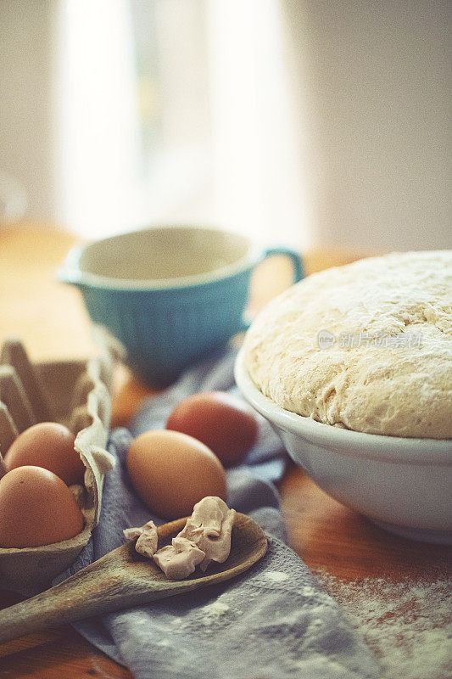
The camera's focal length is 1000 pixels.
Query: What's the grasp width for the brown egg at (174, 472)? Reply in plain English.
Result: The width of the brown egg at (174, 472) is 4.4 centimetres.
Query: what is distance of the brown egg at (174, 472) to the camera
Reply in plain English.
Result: The z-distance from the camera to the brown egg at (174, 472) is 52.6 centimetres.
